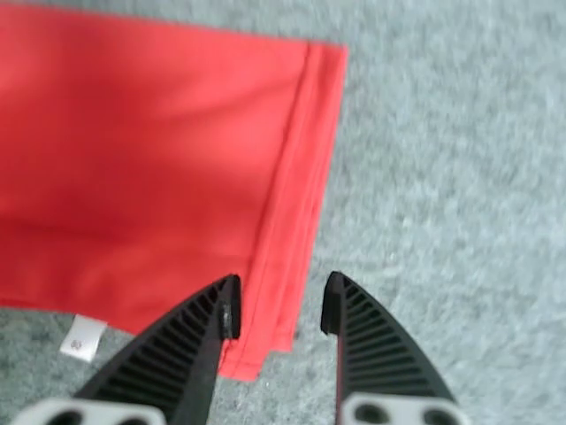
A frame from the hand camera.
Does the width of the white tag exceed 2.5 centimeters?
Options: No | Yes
No
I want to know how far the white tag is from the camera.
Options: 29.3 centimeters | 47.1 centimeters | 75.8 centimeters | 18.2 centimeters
18.2 centimeters
